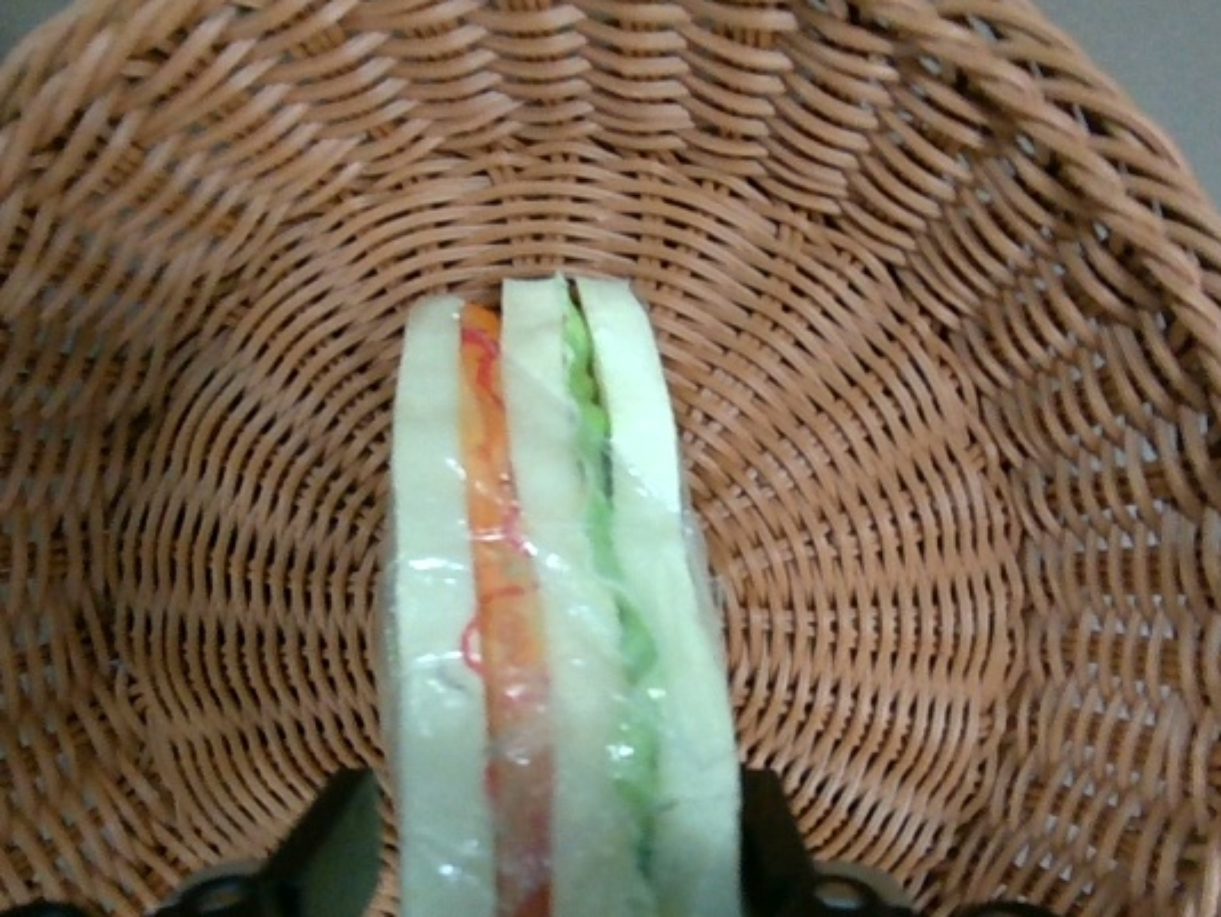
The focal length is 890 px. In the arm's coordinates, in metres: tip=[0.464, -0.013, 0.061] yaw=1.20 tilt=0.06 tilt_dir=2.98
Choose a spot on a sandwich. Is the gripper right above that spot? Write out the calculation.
Sandwich: at (543, 721)
Where the gripper would land: (562, 810)
Gap right in the image ≈ 0.000 m
Gap up in the image ≈ 0.029 m
Image right, in the arm's axes = (cos(yaw), sin(yaw)) = (cos(1.20), sin(1.20)) = (0.362, 0.932)
Image up, in the arm's axes = (-sin(yaw), cos(yaw)) = (-0.932, 0.362)
Move = gap right × image right + gap up × image up = 0.000 × (0.362, 0.932) + 0.029 × (-0.932, 0.362) = (-0.027, 0.010) m
Goal = tip + move = (0.464, -0.013) + (-0.027, 0.010) = (0.437, -0.003) m
Length of the move = √((-0.027)² + 0.010²) = 0.029 m
Lined up (within 0.02 m)? 0.029 ≥ 0.02, so no
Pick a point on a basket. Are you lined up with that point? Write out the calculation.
Basket: at (988, 424)
Where the gripper would land: (562, 810)
Gap right in the image ≈ 0.095 m
Gap up in the image ≈ 0.070 m
Image right, in the arm's axes = (cos(yaw), sin(yaw)) = (cos(1.20), sin(1.20)) = (0.362, 0.932)
Image up, in the arm's axes = (-sin(yaw), cos(yaw)) = (-0.932, 0.362)
Move = gap right × image right + gap up × image up = 0.095 × (0.362, 0.932) + 0.070 × (-0.932, 0.362) = (-0.031, 0.114) m
Goal = tip + move = (0.464, -0.013) + (-0.031, 0.114) = (0.433, 0.101) m
Length of the move = √((-0.031)² + 0.114²) = 0.118 m
Lined up (within 0.02 m)? 0.118 ≥ 0.02, so no
